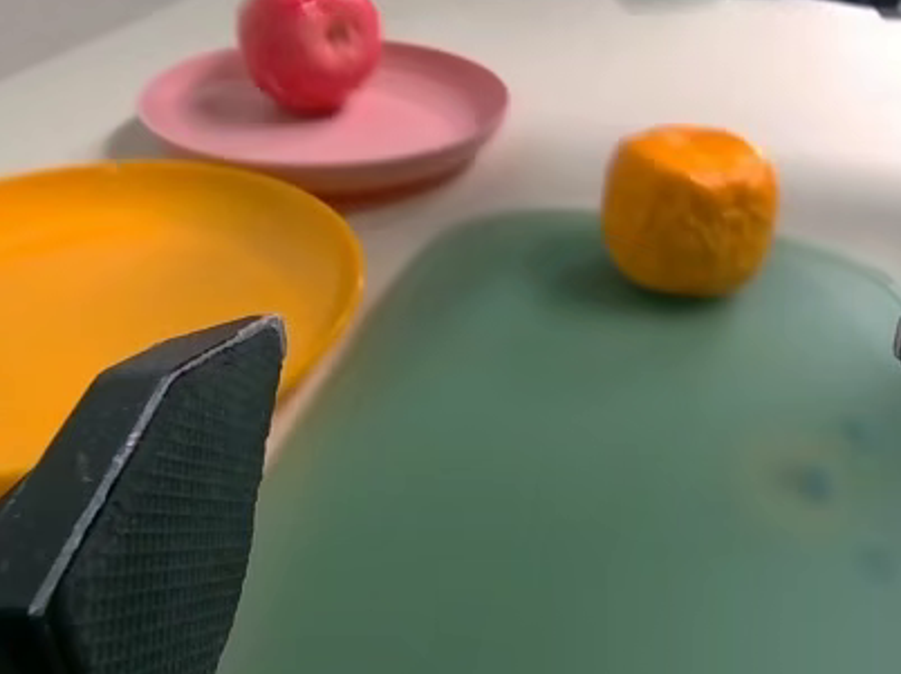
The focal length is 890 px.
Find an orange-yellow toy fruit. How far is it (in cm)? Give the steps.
Location: (693, 193)
Endpoints: (604, 202), (774, 219)
Size in pixels = √((774 − 604)² + (219 − 202)²) = 171 px
True size ≈ 6.4 cm
Depth = focal length × true size / size in pixels = 890 × 6.4 / 171 = 33.3 cm
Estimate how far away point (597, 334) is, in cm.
32.2
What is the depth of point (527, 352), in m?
0.312
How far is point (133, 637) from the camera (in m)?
0.065
